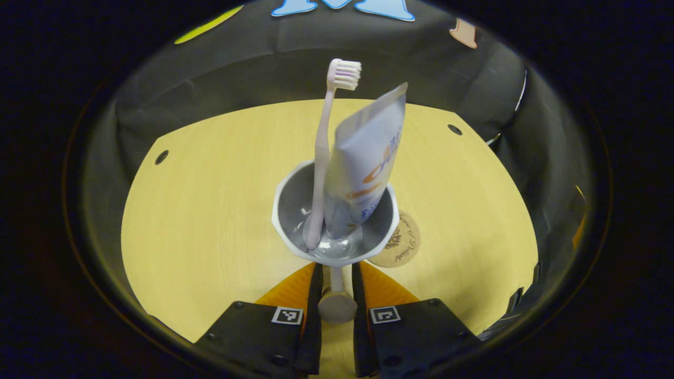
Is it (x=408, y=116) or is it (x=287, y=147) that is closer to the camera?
(x=287, y=147)

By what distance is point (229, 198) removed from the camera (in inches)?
9.51

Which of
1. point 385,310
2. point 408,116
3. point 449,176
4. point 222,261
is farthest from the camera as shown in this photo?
point 408,116

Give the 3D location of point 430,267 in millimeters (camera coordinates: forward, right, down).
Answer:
(202, 142, 129)

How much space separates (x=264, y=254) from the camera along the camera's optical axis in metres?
0.200

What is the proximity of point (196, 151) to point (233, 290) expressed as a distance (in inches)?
14.63

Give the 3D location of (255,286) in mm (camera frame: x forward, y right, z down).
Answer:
(171, -108, 141)

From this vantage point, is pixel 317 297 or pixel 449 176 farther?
pixel 449 176

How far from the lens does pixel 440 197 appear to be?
0.912 ft

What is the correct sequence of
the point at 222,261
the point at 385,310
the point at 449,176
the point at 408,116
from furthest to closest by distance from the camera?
the point at 408,116 → the point at 449,176 → the point at 222,261 → the point at 385,310

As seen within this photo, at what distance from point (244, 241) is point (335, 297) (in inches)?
6.97

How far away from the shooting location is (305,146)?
12.57 inches

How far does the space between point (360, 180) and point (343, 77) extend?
3.13 inches

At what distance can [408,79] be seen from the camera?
0.403 m

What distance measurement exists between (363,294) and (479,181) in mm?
424

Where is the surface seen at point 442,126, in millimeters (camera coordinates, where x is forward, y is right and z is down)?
(443, 354, -253)

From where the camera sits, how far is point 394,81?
16.30 inches

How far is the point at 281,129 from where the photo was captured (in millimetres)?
351

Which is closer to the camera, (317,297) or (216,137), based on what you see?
(317,297)

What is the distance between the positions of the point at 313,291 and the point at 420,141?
16.51 inches

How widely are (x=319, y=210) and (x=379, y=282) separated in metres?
0.078

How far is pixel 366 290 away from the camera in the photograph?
9.7 centimetres

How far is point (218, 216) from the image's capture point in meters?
0.222
